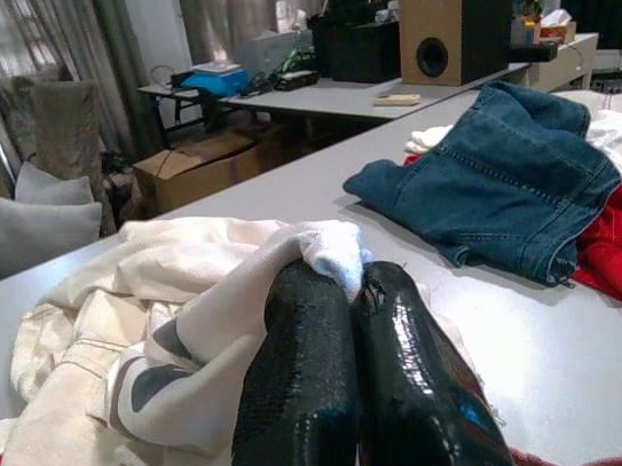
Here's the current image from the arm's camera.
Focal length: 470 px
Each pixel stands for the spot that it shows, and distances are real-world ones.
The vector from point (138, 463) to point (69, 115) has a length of 1.25 m.
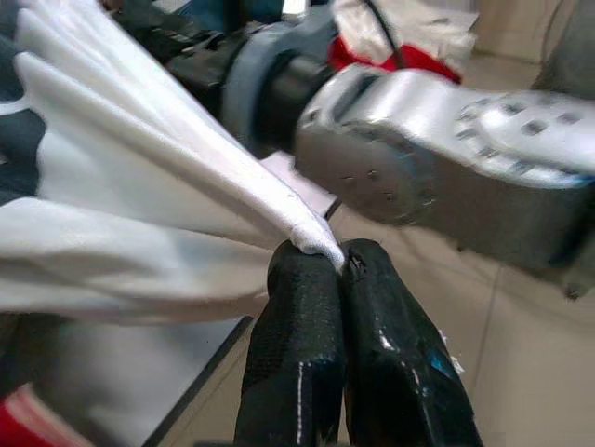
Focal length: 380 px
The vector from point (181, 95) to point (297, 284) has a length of 0.09 m.
